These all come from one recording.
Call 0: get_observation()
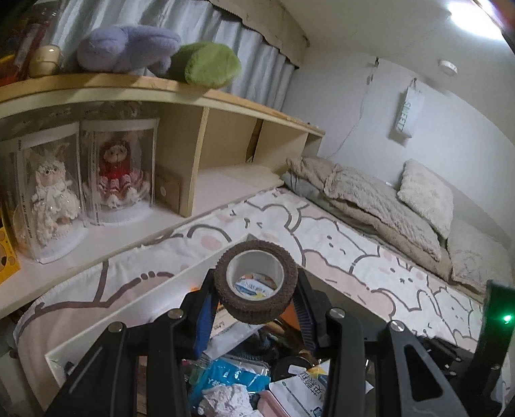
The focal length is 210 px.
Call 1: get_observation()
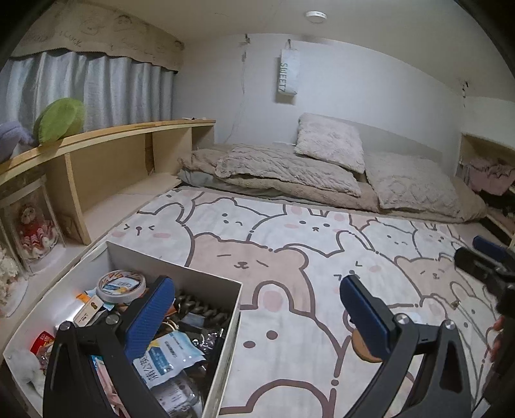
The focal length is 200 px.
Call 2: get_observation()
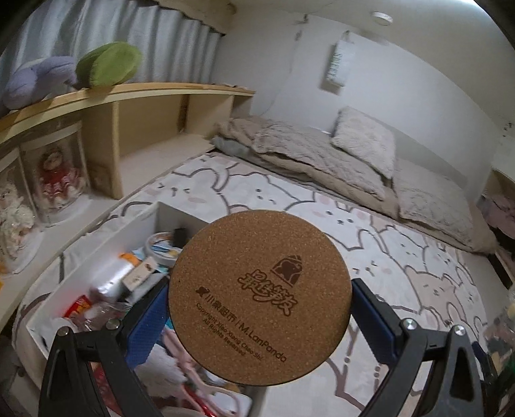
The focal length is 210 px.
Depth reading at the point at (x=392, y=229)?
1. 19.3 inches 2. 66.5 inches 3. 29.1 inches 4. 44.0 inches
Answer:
3
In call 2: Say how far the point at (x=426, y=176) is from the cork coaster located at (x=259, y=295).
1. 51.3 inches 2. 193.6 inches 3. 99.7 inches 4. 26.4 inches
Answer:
1
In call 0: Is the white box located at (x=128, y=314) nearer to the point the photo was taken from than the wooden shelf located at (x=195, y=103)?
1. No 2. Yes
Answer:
2
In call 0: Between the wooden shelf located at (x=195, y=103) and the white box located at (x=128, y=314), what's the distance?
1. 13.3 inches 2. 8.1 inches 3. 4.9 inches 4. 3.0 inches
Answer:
1
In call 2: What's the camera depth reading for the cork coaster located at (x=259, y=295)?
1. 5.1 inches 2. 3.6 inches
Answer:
2
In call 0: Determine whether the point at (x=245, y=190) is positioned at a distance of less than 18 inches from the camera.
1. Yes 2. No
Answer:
2
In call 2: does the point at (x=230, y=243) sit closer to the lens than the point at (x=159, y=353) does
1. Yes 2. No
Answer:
1
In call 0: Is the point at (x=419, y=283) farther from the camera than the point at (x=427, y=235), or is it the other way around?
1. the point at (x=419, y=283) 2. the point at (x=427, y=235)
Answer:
2
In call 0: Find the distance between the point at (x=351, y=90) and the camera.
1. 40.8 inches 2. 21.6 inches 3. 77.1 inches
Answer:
1
